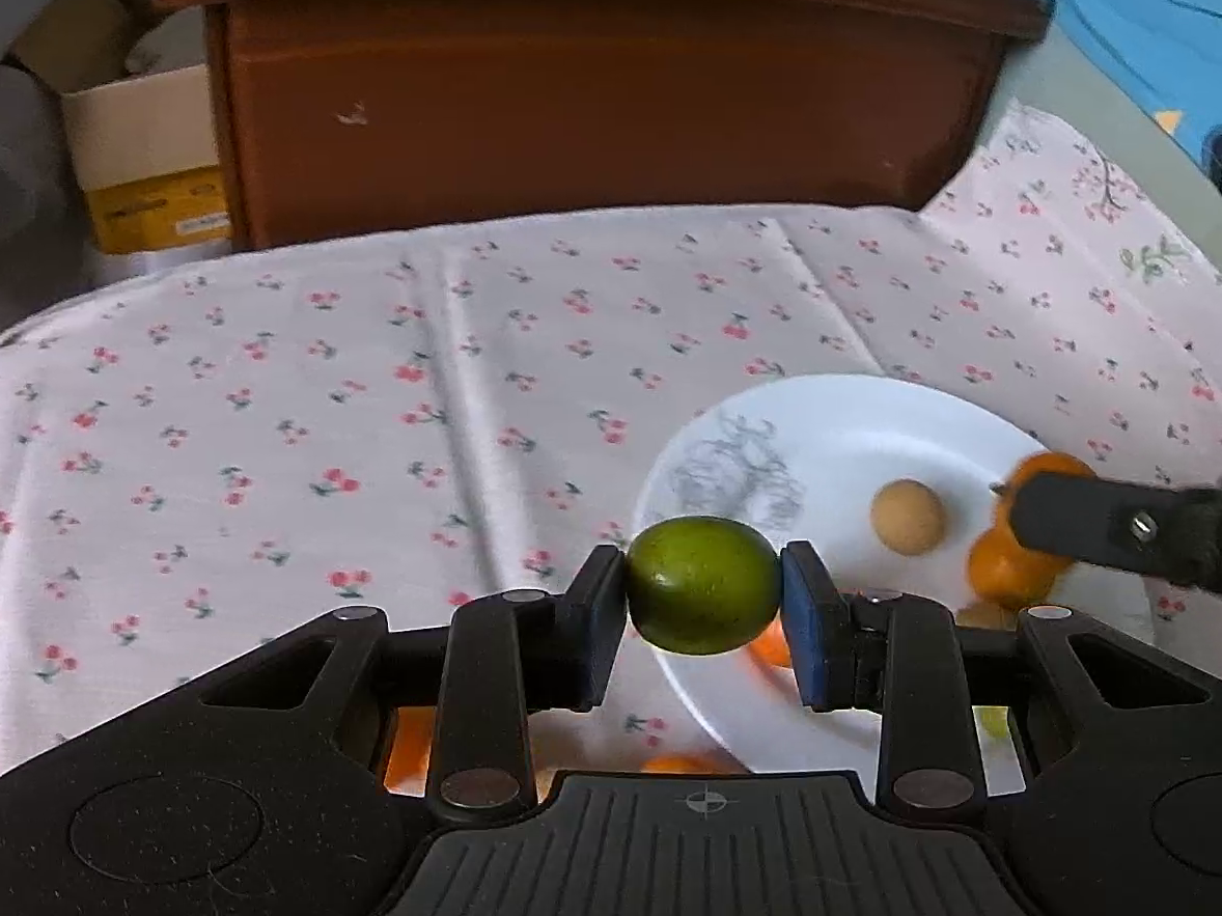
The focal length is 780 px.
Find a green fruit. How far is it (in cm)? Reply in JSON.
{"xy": [703, 585], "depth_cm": 14.4}
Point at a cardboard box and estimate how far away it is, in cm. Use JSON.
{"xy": [143, 158], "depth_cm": 39.0}
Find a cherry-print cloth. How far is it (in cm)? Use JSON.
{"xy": [314, 407], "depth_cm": 28.4}
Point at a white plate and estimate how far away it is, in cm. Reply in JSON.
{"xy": [817, 422], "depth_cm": 31.8}
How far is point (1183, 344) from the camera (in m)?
0.353
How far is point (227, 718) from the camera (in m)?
0.062
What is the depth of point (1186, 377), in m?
0.351
